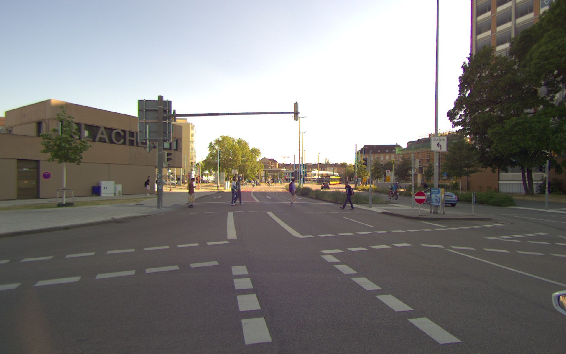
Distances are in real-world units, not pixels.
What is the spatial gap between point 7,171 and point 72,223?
1683cm

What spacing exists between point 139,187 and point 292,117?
19.4 metres

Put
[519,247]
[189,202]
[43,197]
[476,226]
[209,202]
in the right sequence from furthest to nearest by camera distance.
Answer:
[43,197] > [209,202] > [189,202] > [476,226] > [519,247]

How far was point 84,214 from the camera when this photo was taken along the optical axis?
12.3 meters

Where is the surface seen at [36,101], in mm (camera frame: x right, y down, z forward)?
(-20373, -6098, 23782)

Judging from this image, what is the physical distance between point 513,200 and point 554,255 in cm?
2230

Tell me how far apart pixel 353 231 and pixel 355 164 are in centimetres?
5613

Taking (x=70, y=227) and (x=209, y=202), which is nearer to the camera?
(x=70, y=227)

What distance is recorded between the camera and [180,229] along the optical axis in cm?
868

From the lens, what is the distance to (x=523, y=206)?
21.4m

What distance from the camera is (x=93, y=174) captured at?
25.6 m

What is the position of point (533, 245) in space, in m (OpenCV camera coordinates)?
(6.45, 1.66, 7.54)

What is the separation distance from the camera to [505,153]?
99.1ft

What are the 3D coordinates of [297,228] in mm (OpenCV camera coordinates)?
(400, 1491, 9157)

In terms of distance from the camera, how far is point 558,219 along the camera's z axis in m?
13.5

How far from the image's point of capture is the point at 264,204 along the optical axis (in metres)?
17.5

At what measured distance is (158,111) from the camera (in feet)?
54.1

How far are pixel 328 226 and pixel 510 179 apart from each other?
45857 millimetres

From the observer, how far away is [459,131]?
113 feet

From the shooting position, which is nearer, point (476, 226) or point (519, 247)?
point (519, 247)

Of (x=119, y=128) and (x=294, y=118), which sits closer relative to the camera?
(x=294, y=118)

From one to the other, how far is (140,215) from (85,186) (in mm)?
16608

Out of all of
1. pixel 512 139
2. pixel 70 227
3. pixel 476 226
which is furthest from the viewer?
pixel 512 139
